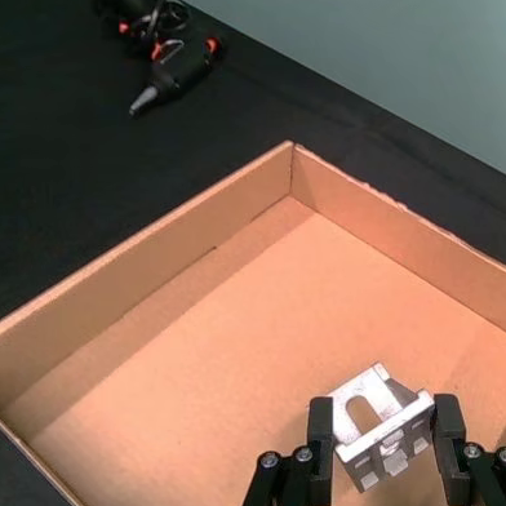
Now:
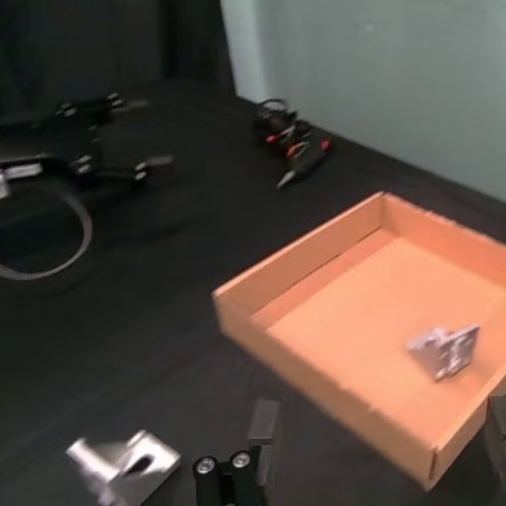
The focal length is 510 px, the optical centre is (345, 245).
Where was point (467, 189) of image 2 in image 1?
[419, 131]
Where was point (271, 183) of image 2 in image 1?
[124, 105]
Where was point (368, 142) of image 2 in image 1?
[285, 38]
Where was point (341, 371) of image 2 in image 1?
[200, 502]
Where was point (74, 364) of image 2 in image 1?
out of view
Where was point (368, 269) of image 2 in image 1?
[264, 273]
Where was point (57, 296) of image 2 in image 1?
out of view
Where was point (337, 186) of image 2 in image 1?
[227, 115]
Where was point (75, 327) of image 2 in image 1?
out of view
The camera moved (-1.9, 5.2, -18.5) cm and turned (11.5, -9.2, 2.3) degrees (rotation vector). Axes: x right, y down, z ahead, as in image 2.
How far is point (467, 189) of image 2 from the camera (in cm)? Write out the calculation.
In image 1: (419, 131)
Lens distortion: small
Without the rotation = (419, 131) rotated by (-11.5, 9.2, -2.3) degrees = (500, 229)
Disparity in y = 229 - 189 = 40 px
Pixels from centre = 229 - 245 = -16 px
Depth = (focal length · move down - pixels from centre · move ahead) / disparity = (510 · 5.2 - (-16) · (-18.5)) / 40 = (2652 - 296) / 40 = 2356 / 40 = 58.9 cm
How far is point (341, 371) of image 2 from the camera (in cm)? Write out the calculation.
In image 1: (200, 502)
Lens distortion: small
Without the rotation = (200, 502) rotated by (-11.5, 9.2, -2.3) degrees = (286, 640)
Disparity in y = 640 - 371 = 269 px
Pixels from centre = 640 - 245 = 395 px
Depth = (focal length · move down - pixels from centre · move ahead) / disparity = (510 · 5.2 - 395 · (-18.5)) / 269 = (2652 - (-7307.5)) / 269 = 9959.5 / 269 = 37.0 cm
